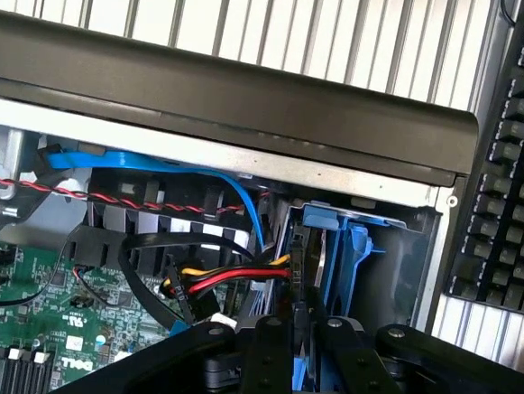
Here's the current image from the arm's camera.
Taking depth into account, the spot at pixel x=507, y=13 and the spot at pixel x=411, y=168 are 27.4 cm apart.
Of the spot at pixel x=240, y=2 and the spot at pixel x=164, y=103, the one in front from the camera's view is the spot at pixel x=164, y=103.
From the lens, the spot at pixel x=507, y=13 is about 31.6 cm away.
